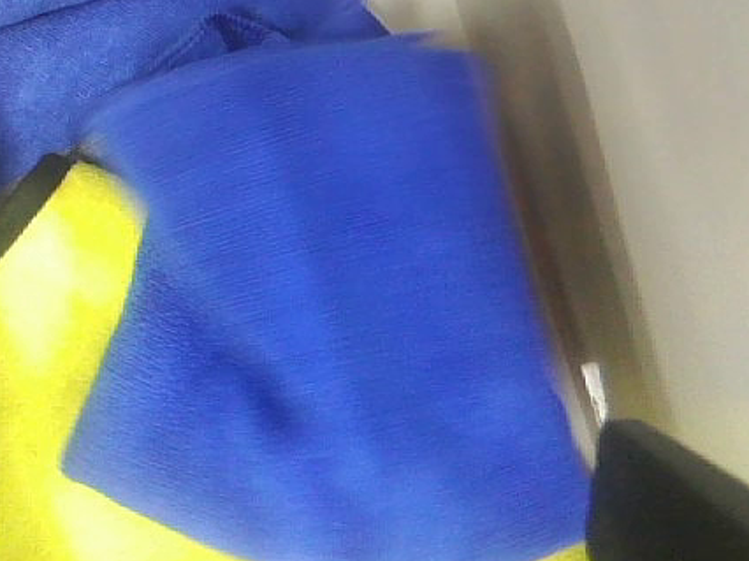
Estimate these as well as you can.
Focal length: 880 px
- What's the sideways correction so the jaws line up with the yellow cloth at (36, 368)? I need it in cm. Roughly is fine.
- left 7 cm
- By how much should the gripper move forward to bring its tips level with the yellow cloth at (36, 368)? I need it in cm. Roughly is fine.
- about 14 cm
